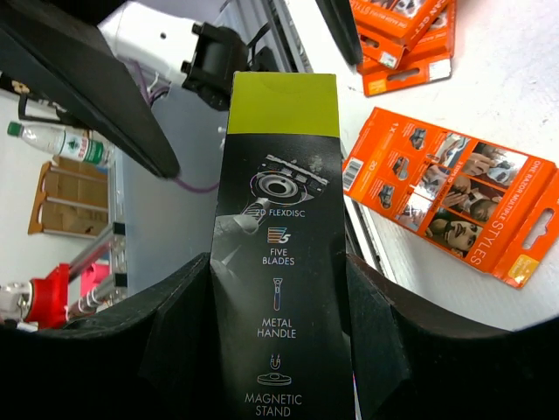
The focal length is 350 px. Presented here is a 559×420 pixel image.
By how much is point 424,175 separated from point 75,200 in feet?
8.06

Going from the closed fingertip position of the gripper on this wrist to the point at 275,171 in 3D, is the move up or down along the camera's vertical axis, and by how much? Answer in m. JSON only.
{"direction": "up", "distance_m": 0.035}

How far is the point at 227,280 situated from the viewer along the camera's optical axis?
12.9 centimetres

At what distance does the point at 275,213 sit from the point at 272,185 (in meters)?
0.01

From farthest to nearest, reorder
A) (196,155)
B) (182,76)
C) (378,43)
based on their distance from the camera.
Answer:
(196,155) > (182,76) > (378,43)

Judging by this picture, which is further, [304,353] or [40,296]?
[40,296]

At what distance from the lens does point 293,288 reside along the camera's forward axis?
0.416 ft

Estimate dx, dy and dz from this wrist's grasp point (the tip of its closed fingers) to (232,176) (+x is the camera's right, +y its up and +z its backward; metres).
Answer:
(-0.017, 0.033, -0.001)

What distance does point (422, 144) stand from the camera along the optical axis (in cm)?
32.3

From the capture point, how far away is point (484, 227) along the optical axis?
27.6 centimetres

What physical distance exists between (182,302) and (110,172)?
1.00 metres

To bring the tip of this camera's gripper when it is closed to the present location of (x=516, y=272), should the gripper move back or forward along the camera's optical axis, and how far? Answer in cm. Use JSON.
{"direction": "forward", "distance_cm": 11.7}

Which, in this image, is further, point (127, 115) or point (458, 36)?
point (458, 36)

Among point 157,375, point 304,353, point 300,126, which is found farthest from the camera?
point 300,126

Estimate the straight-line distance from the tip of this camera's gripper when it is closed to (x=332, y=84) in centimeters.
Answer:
9.2

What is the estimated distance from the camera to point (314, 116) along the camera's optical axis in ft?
0.54

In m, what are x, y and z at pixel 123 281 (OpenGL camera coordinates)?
(-0.364, -0.171, -0.807)

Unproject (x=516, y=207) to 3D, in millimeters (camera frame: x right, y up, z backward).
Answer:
(186, 1, -264)

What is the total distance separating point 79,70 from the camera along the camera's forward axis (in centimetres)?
12.2

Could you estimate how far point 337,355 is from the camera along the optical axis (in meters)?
0.12

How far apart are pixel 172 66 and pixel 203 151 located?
0.827 ft

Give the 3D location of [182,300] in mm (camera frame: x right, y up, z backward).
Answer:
(-27, -26, -96)

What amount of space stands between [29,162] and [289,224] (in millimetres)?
2616

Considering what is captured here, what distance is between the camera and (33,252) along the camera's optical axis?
6.710ft

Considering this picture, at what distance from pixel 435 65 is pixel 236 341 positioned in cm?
34.9

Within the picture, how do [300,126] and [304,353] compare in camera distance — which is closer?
[304,353]

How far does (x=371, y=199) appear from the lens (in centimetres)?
35.0
